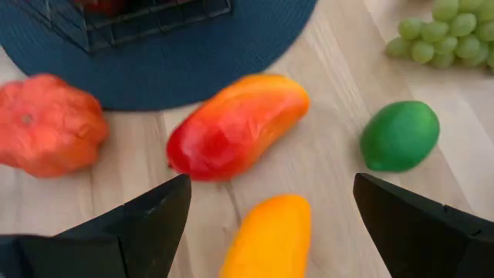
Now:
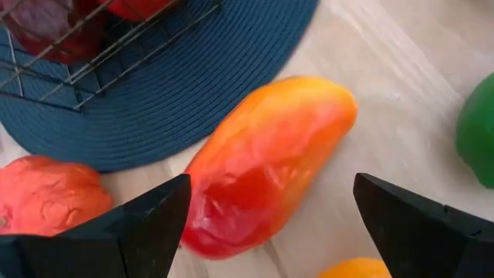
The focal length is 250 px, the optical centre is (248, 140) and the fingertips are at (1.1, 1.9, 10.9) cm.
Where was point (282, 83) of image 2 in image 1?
[268, 75]
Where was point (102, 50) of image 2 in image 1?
[127, 12]
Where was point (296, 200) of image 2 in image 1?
[258, 154]
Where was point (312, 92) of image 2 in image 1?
[286, 87]
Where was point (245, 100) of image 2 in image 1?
[239, 80]
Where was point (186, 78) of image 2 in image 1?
[193, 54]
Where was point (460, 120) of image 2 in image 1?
[366, 129]
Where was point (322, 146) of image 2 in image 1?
[284, 122]
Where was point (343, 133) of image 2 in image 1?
[298, 119]
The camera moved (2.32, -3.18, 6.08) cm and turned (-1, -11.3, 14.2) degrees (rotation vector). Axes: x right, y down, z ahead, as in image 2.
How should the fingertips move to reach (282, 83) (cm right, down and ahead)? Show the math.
Same point in image 1: (268, 75)
Lens distortion: small
With the camera's turn undone = (268, 75) rotated by (1, 11.3, -14.2) degrees = (301, 59)
Shift in y = 59 - 83 = -24 px
Pixels from centre = 59 - 140 = -81 px
Depth = (focal length * move down - pixels from centre * move ahead) / shift = (250 * (-3.18) - (-81) * 6.08) / (-24) = (-795 - (-492.48)) / (-24) = -302.52 / (-24) = 12.6 cm
Right of the camera = (x - centre x) * depth / focal length = (282 - 248) * 12.6 / 250 = 1.7 cm
Down from the camera = (y - centre y) * depth / focal length = (83 - 140) * 12.6 / 250 = -2.9 cm
From the fingertips = (right, down, depth) - fingertips = (1.7, -2.9, 12.6) - (1.1, 1.9, 10.9) = (0.6, -4.8, 1.7) cm
Is that point where the fingertips would close? no
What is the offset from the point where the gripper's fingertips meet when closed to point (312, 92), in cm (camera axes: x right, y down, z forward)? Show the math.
Same point in image 1: (286, 87)
Lens distortion: small
With the camera's turn undone = (286, 87) rotated by (1, 11.3, -14.2) degrees = (323, 66)
Shift in y = 66 - 92 = -26 px
Pixels from centre = 66 - 140 = -74 px
Depth = (focal length * move down - pixels from centre * move ahead) / shift = (250 * (-3.18) - (-74) * 6.08) / (-26) = (-795 - (-449.92)) / (-26) = -345.08 / (-26) = 13.3 cm
Right of the camera = (x - centre x) * depth / focal length = (312 - 248) * 13.3 / 250 = 3.4 cm
Down from the camera = (y - centre y) * depth / focal length = (92 - 140) * 13.3 / 250 = -2.6 cm
From the fingertips = (right, down, depth) - fingertips = (3.4, -2.6, 13.3) - (1.1, 1.9, 10.9) = (2.3, -4.5, 2.4) cm
Is that point where the fingertips would close? no
